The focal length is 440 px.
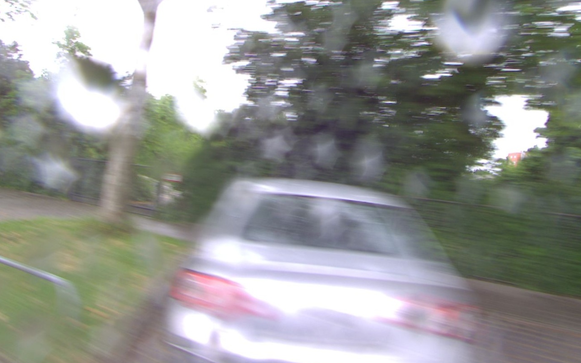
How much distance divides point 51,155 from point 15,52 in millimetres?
9280

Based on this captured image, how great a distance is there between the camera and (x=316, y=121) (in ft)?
30.2

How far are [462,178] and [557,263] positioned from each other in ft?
6.76

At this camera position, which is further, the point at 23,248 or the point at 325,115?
the point at 325,115

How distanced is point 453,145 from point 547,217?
6.43ft

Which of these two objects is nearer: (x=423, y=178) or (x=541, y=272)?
(x=541, y=272)

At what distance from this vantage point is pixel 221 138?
1173 cm

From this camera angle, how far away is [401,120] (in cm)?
860

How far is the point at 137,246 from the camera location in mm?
6631

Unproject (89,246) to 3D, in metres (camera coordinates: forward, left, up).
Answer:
(6.56, 2.96, -0.92)

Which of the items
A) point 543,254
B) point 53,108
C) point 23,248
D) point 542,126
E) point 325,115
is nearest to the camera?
point 23,248

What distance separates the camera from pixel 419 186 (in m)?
10.1

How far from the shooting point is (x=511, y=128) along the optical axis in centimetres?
988

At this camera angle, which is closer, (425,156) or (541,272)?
(541,272)

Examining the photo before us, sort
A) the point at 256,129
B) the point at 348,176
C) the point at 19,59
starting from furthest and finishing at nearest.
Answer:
the point at 19,59
the point at 256,129
the point at 348,176

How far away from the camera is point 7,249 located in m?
6.14

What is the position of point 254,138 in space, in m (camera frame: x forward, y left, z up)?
(10.58, 0.84, 0.99)

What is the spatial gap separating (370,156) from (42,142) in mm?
12171

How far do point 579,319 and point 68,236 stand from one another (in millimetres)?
7549

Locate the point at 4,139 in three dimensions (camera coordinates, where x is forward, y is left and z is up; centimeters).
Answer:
(1673, 1064, 150)

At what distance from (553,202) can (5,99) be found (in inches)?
813

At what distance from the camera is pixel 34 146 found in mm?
15128

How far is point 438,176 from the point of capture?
8.51 metres
